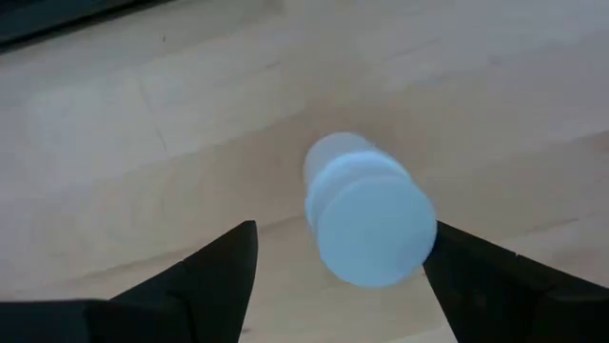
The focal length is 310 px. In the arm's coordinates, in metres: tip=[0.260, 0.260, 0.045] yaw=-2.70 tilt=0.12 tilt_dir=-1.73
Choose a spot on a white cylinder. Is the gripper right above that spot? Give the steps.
White cylinder: pixel (371, 213)
Spot straight below the gripper: (335, 228)
Offset right in the picture ~ 0.006 m
Offset up in the picture ~ 0.015 m
Picture right, in the arm's axes = (cos(yaw), sin(yaw)) = (cos(-2.70), sin(-2.70)) = (-0.904, -0.427)
Picture up, in the arm's axes = (-sin(yaw), cos(yaw)) = (0.427, -0.904)
Move = offset right * picture right + offset up * picture up = 0.006 * (-0.904, -0.427) + 0.015 * (0.427, -0.904) = (0.001, -0.016) m
Goal = tip + move = (0.260, 0.260) + (0.001, -0.016) = (0.261, 0.244) m
Length of the move = sqrt(0.001**2 + (-0.016)**2) = 0.016 m
Lined up (within 0.02 m)? 0.016 < 0.02, so yes
